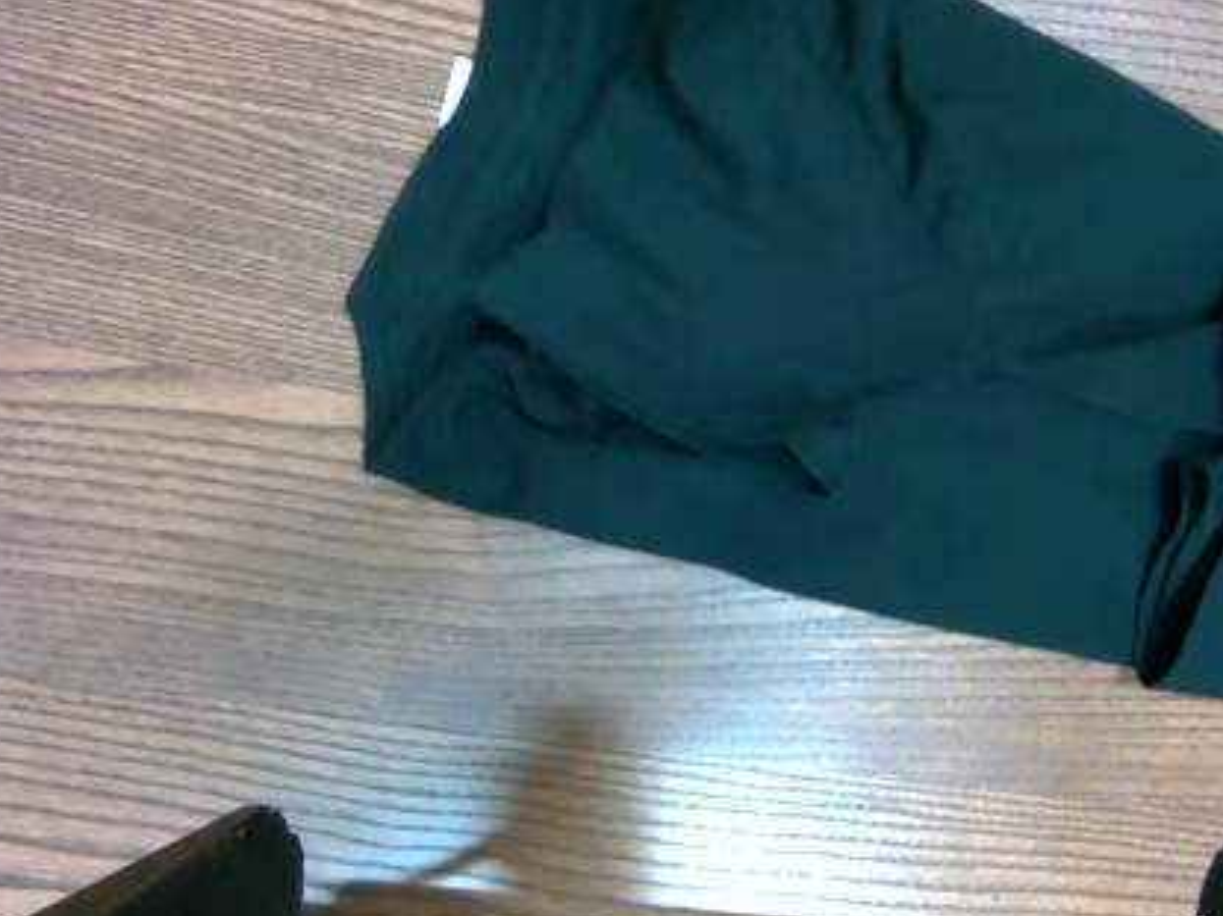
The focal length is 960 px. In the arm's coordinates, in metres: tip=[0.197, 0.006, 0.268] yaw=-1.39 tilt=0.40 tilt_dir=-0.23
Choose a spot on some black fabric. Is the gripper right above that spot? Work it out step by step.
Black fabric: at (850, 316)
Where the gripper would land: (636, 543)
Offset right in the picture ≈ 0.082 m
Offset up in the picture ≈ 0.088 m
Picture right, in the arm's axes = (cos(yaw), sin(yaw)) = (cos(-1.39), sin(-1.39)) = (0.180, -0.984)
Picture up, in the arm's axes = (-sin(yaw), cos(yaw)) = (0.984, 0.180)
Move = offset right × picture right + offset up × picture up = 0.082 × (0.180, -0.984) + 0.088 × (0.984, 0.180) = (0.101, -0.065) m
New position = tip + move = (0.197, 0.006) + (0.101, -0.065) = (0.298, -0.059) m
Length of the move = √(0.101² + (-0.065)²) = 0.120 m
Lined up (within 0.02 m)? 0.120 ≥ 0.02, so no
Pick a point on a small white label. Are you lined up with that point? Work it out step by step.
Small white label: at (464, 63)
Where the gripper would land: (636, 543)
Offset right in the picture ≈ -0.061 m
Offset up in the picture ≈ 0.176 m
Picture right, in the arm's axes = (cos(yaw), sin(yaw)) = (cos(-1.39), sin(-1.39)) = (0.180, -0.984)
Picture up, in the arm's axes = (-sin(yaw), cos(yaw)) = (0.984, 0.180)
Move = offset right × picture right + offset up × picture up = -0.061 × (0.180, -0.984) + 0.176 × (0.984, 0.180) = (0.162, 0.092) m
New position = tip + move = (0.197, 0.006) + (0.162, 0.092) = (0.359, 0.098) m
Length of the move = √(0.162² + 0.092²) = 0.186 m
Lined up (within 0.02 m)? 0.186 ≥ 0.02, so no
